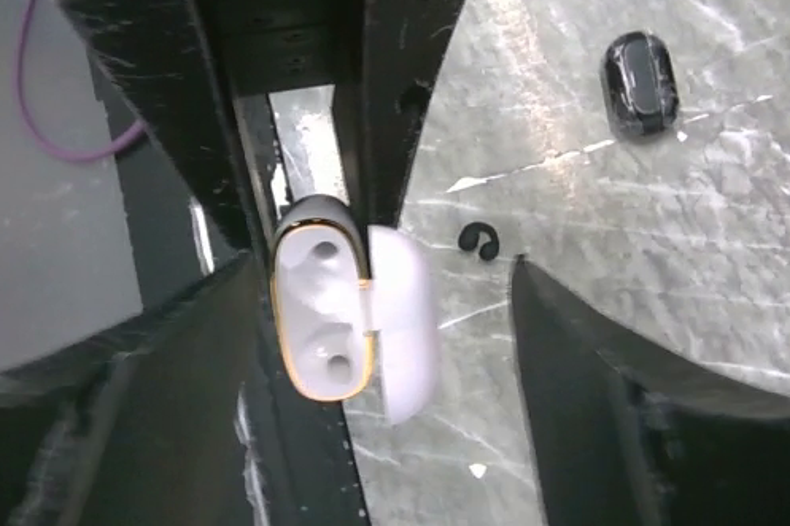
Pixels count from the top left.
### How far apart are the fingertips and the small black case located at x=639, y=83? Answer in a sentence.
Right now, the small black case is 29.0 centimeters from the gripper tips.

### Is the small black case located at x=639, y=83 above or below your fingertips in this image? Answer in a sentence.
The small black case located at x=639, y=83 appears above the fingertips in the image.

